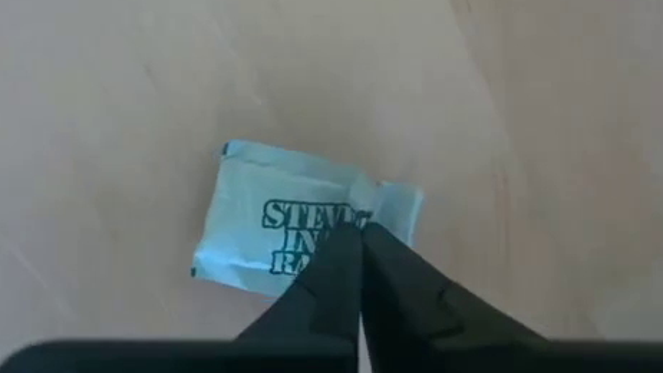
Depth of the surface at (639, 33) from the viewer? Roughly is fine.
11 centimetres
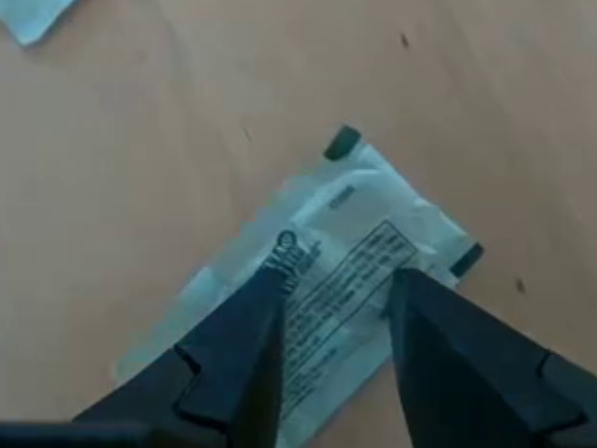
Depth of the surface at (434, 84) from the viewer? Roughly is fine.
11 centimetres
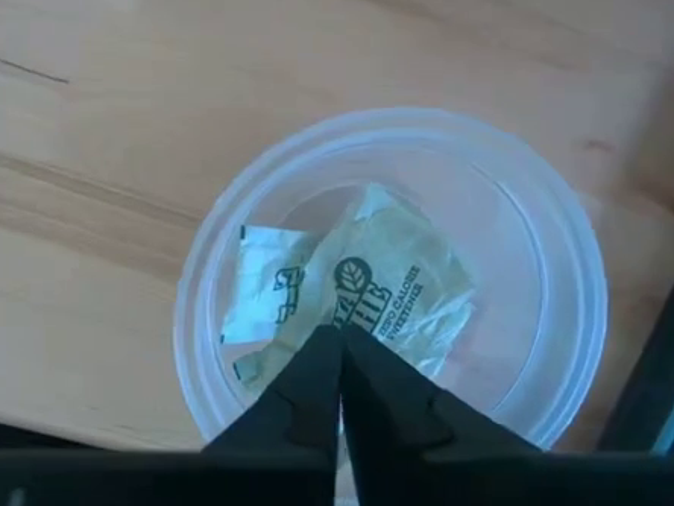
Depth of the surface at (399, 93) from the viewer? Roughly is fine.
15 centimetres
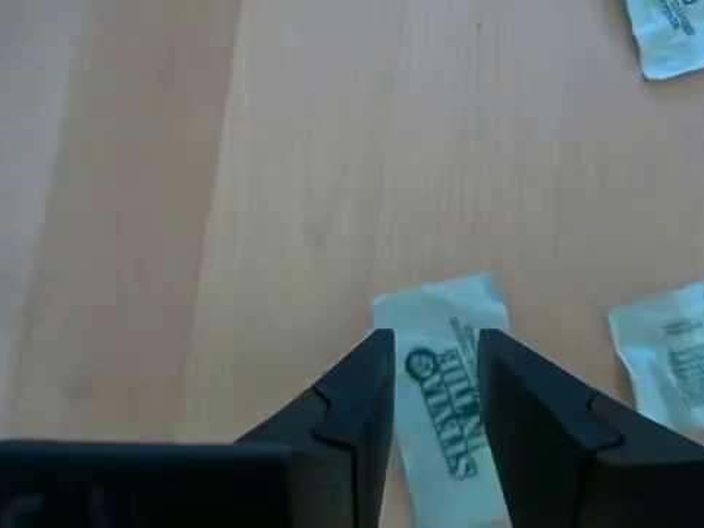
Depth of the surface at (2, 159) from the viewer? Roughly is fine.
14 centimetres
